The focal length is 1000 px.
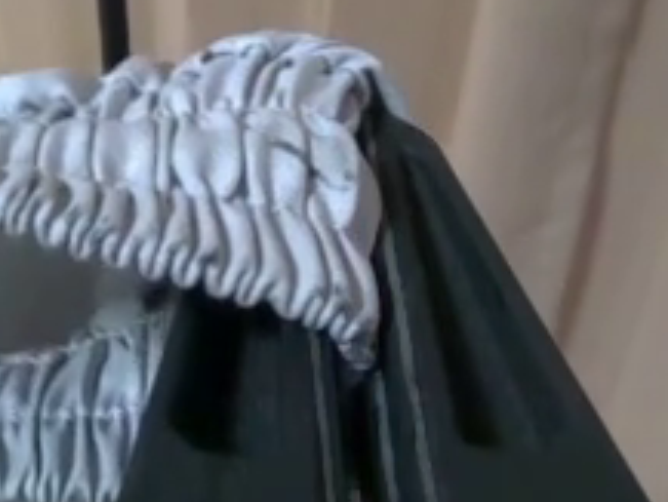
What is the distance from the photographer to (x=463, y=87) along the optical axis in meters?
0.790

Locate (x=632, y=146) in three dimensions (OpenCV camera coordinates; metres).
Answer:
(0.216, -0.077, 0.736)

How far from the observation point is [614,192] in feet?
2.537

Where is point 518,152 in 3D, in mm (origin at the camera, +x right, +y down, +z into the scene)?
(146, -79, 800)

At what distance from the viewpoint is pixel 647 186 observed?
2.440 feet

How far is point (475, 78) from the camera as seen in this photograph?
773mm

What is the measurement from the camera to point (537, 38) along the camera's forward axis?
73.4 centimetres

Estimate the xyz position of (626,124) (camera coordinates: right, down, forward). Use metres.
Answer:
(0.211, -0.092, 0.732)

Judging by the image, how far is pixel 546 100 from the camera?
0.763 m

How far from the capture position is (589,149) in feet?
2.512

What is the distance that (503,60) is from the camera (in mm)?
750

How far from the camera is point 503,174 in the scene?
0.817 metres
